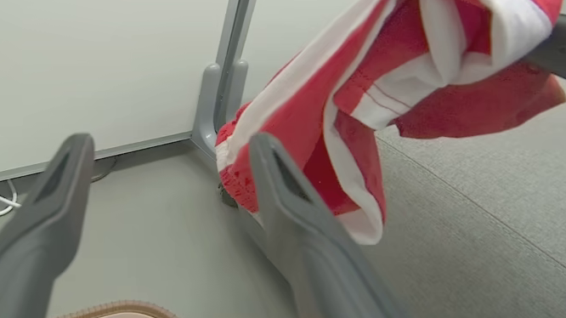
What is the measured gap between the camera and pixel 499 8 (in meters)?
0.144

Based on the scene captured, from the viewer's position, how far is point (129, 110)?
0.758 meters

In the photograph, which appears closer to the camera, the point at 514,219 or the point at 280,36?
the point at 514,219

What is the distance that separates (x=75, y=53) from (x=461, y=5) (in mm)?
616

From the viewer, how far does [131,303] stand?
444 millimetres

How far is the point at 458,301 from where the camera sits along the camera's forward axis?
46.3cm

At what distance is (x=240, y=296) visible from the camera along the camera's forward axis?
0.705m

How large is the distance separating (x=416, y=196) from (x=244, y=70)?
53.4 centimetres

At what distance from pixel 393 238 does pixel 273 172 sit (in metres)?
0.442

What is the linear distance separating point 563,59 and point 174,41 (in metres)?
0.648

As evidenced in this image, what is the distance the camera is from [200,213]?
835mm

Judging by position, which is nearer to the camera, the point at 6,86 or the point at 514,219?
the point at 514,219

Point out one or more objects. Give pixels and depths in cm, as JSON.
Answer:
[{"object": "held garment", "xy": [405, 70], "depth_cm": 17.1}]

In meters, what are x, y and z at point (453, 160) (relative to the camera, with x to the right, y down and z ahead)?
(0.179, -0.001, 0.501)

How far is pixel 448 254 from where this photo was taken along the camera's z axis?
466mm

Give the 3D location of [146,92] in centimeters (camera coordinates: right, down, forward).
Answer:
(-26.0, -12.7, 76.3)

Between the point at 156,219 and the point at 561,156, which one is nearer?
the point at 561,156

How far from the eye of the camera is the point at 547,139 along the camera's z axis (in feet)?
1.859
